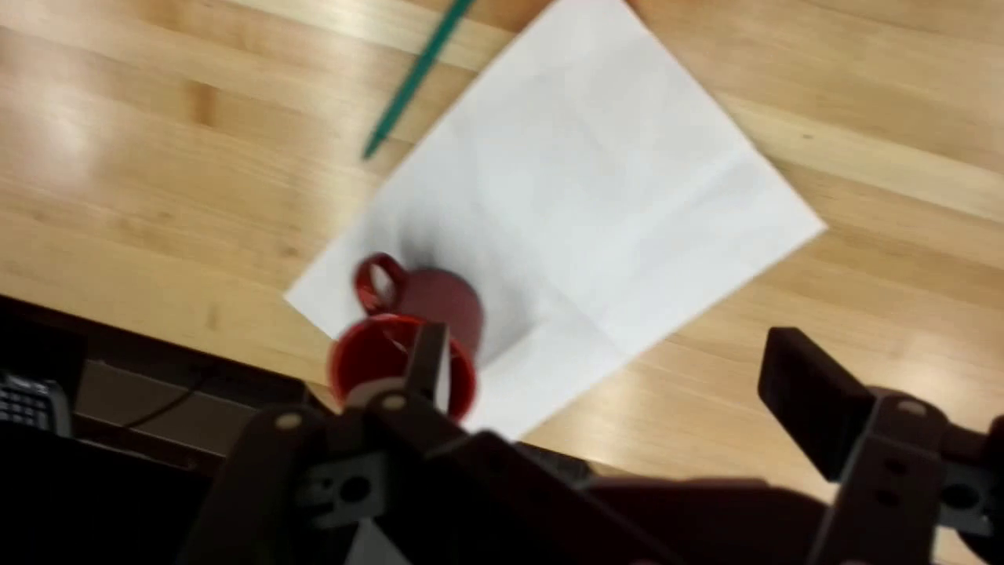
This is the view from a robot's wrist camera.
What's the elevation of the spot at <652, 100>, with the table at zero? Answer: 0.000 m.
